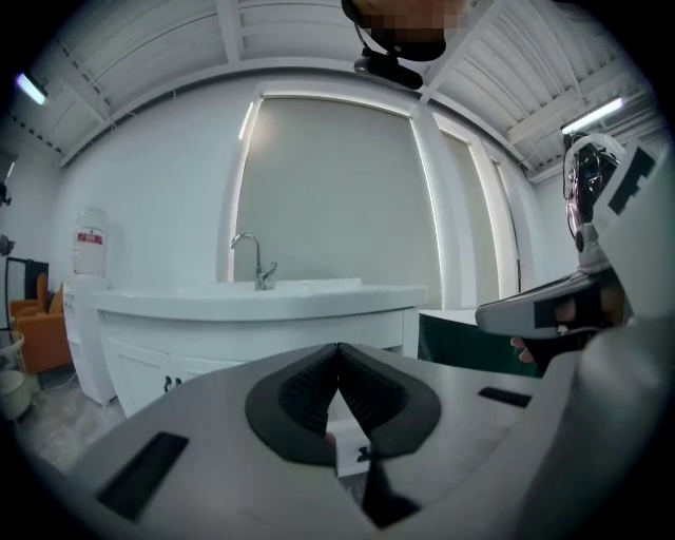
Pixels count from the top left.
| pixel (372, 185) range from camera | 1114 mm. |
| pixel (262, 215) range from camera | 933 mm. |
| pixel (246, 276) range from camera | 883 mm. |
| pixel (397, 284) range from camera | 1086 mm. |
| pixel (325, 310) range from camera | 315 mm. |
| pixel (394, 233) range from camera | 1115 mm. |
